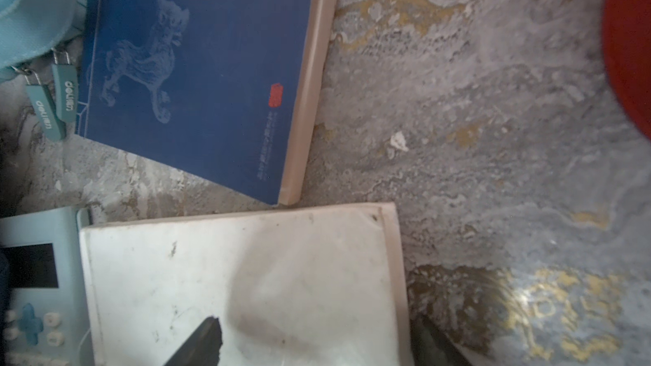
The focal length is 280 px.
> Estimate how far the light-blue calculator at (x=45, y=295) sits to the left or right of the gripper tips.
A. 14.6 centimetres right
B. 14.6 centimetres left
B
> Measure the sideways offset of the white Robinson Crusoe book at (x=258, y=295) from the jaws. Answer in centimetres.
1.8 centimetres left.
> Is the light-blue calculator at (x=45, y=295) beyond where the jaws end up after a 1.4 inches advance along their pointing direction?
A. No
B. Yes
B
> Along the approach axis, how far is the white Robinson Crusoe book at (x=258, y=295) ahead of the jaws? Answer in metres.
0.007 metres.
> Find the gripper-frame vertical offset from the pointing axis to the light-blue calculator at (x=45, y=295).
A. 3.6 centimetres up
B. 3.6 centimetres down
B
